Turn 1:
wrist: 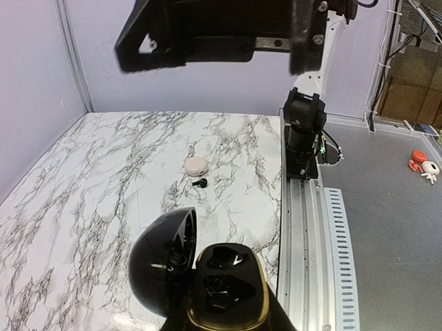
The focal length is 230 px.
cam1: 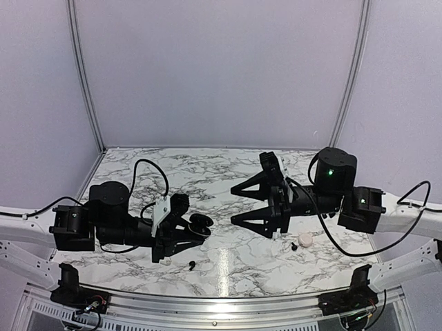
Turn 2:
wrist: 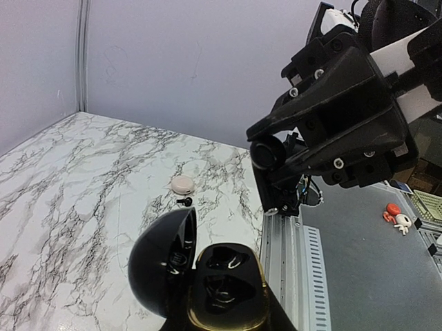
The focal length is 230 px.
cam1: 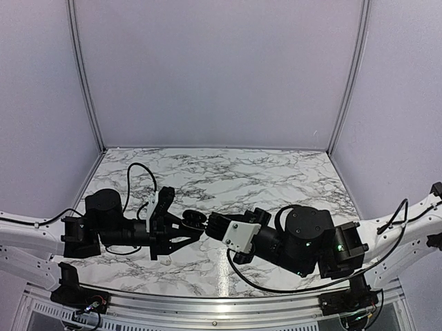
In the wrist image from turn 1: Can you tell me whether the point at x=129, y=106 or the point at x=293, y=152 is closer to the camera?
the point at x=293, y=152
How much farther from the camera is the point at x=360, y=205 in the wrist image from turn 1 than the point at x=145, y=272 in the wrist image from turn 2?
34.0 centimetres
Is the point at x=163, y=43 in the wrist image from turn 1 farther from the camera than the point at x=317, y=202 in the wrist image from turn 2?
no
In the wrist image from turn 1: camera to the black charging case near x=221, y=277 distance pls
7.8 centimetres
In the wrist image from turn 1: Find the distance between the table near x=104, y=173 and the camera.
50.6 centimetres
